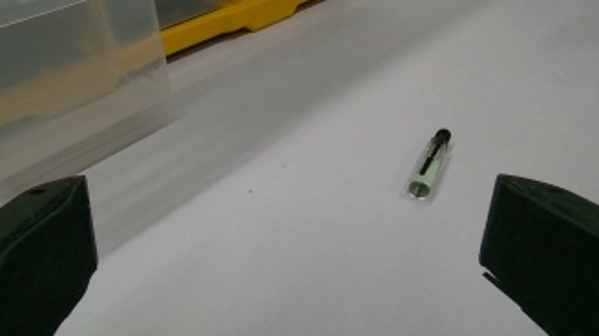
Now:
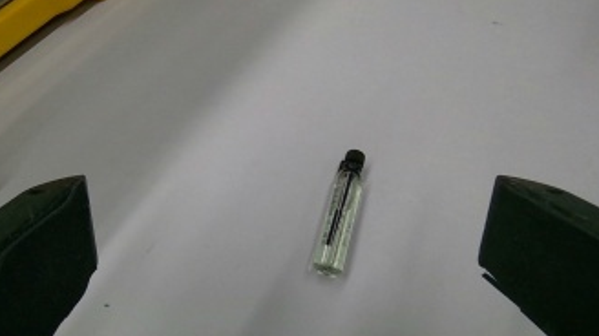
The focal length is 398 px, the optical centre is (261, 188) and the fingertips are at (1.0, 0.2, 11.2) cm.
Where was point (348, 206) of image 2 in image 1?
[437, 158]
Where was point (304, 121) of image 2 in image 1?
[405, 112]
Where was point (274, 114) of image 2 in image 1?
[382, 106]
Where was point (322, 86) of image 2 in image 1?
[420, 96]
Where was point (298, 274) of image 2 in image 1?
[396, 192]
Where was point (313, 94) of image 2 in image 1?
[413, 98]
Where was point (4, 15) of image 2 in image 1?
[191, 24]
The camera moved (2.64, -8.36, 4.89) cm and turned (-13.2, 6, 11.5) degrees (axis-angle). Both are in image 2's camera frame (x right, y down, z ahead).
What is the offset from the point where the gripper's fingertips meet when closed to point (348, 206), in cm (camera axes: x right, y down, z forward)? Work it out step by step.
Match in image 1: (437, 158)
Lens distortion: small
Corrected for the turn = (437, 158) rotated by (13.2, -6, -11.5) degrees = (379, 34)
Parallax in y = 34 − 206 = -172 px
Pixels from centre = 34 − 188 = -154 px
Depth = (focal length × move down − pixels from centre × move ahead) ÷ parallax = (398 × (-8.36) − (-154) × 4.89) ÷ (-172) = (-3327.28 − (-753.06)) ÷ (-172) = -2574.22 ÷ (-172) = 15.0 cm
Right of the camera = (x − centre x) × depth ÷ focal length = (348 − 261) × 15.0 ÷ 398 = 3.3 cm
Down from the camera = (y − centre y) × depth ÷ focal length = (206 − 188) × 15.0 ÷ 398 = 0.7 cm
From the fingertips = (right, down, depth) − fingertips = (3.3, 0.7, 15.0) − (1.0, 0.2, 11.2) = (2.3, 0.5, 3.8) cm
Between the fingers? no
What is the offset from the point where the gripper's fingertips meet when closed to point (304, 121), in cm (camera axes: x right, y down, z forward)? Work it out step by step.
Match in image 1: (405, 112)
Lens distortion: small
Corrected for the turn = (405, 112) rotated by (13.2, -6, -11.5) degrees = (341, -10)
Parallax in y = -10 − 121 = -131 px
Pixels from centre = -10 − 188 = -198 px
Depth = (focal length × move down − pixels from centre × move ahead) ÷ parallax = (398 × (-8.36) − (-198) × 4.89) ÷ (-131) = (-3327.28 − (-968.22)) ÷ (-131) = -2359.06 ÷ (-131) = 18.0 cm
Right of the camera = (x − centre x) × depth ÷ focal length = (304 − 261) × 18.0 ÷ 398 = 1.9 cm
Down from the camera = (y − centre y) × depth ÷ focal length = (121 − 188) × 18.0 ÷ 398 = -3.0 cm
From the fingertips = (right, down, depth) − fingertips = (1.9, -3.0, 18.0) − (1.0, 0.2, 11.2) = (0.9, -3.2, 6.8) cm
Between the fingers? no
